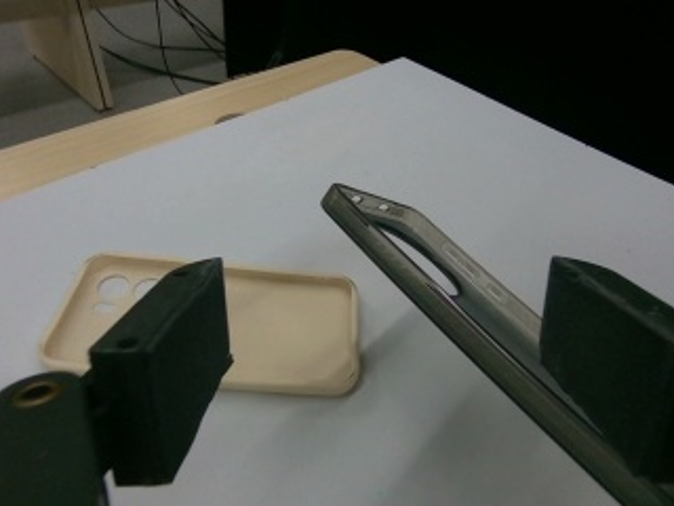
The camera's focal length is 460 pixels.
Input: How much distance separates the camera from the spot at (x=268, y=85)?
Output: Approximately 532 mm.
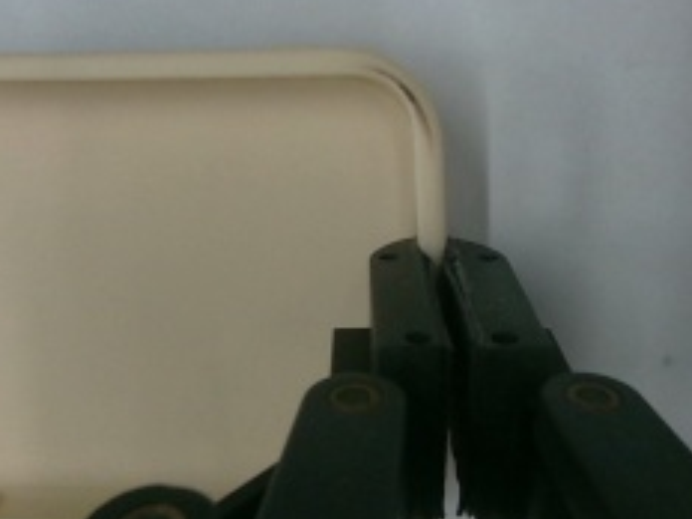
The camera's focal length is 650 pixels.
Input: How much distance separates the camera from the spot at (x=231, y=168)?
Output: Approximately 113 mm.
